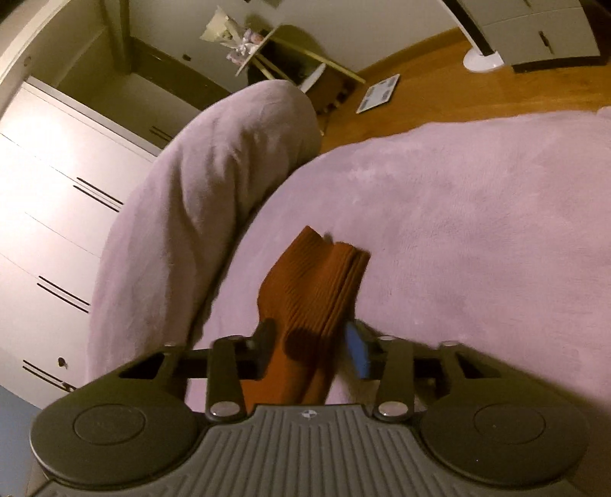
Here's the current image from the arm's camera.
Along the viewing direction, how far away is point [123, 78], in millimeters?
About 2553 mm from the camera.
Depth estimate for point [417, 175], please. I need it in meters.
Depth: 0.173 m.
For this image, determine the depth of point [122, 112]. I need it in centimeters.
Close to 266.1 cm.
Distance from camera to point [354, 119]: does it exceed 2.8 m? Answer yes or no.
No.
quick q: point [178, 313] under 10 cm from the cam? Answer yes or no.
No.
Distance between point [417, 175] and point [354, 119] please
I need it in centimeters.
My estimate is 154.8 cm.
